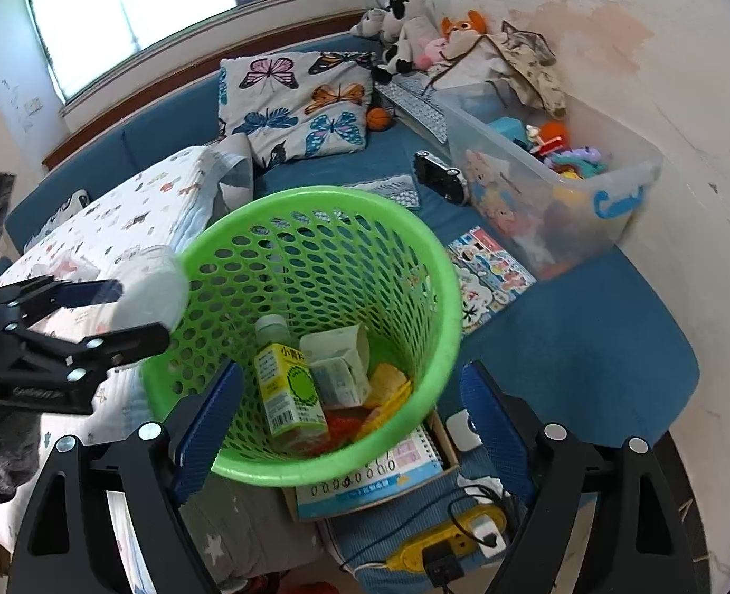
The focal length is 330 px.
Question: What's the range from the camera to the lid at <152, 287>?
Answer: I'd estimate 0.165 m.

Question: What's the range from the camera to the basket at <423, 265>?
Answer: I'd estimate 0.259 m.

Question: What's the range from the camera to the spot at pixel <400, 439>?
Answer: I'd estimate 0.172 m.

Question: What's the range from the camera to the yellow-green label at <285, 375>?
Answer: I'd estimate 0.316 m.

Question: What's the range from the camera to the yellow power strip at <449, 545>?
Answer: I'd estimate 0.319 m.

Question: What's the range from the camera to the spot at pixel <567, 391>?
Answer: I'd estimate 0.424 m.

